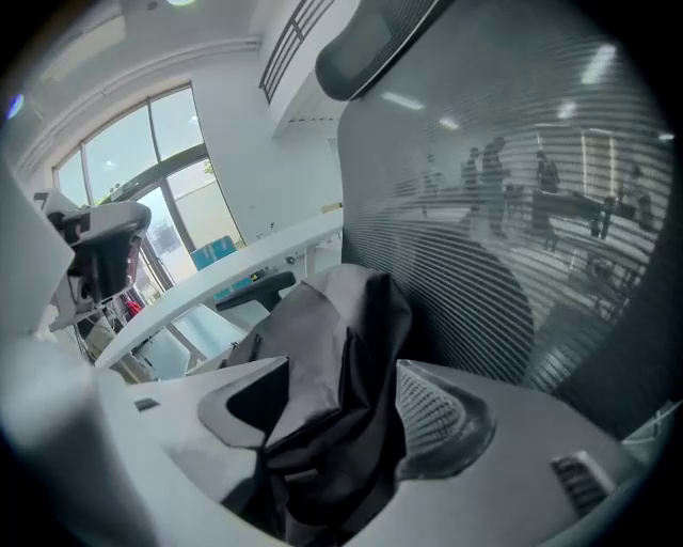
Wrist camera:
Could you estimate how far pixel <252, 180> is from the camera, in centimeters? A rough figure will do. 246 centimeters.
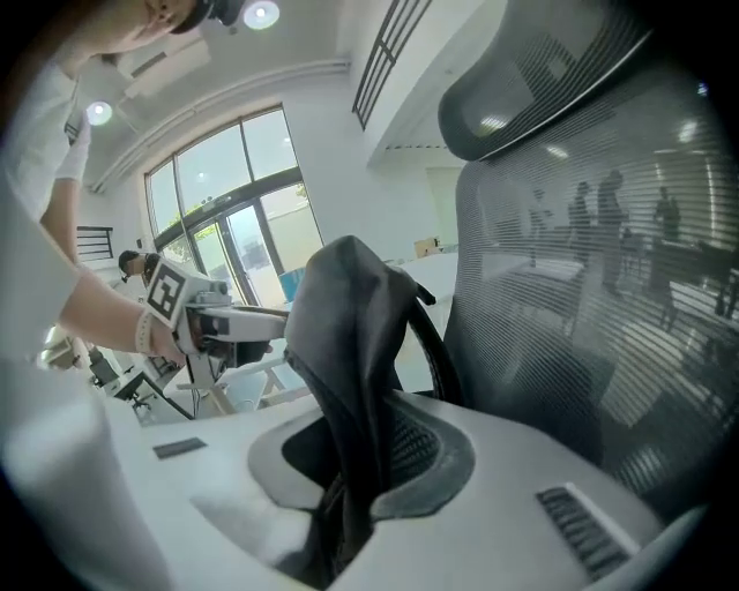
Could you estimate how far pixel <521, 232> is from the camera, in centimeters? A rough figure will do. 18 centimeters.
